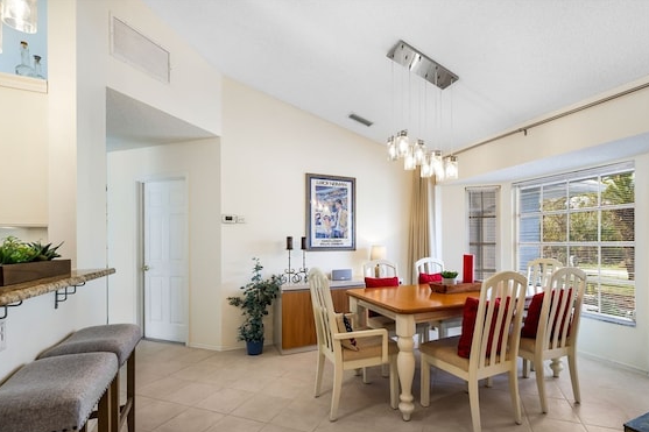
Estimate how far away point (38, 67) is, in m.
2.348
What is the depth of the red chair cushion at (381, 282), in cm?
324.5
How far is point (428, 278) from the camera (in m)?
3.381
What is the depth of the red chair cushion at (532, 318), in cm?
235.7
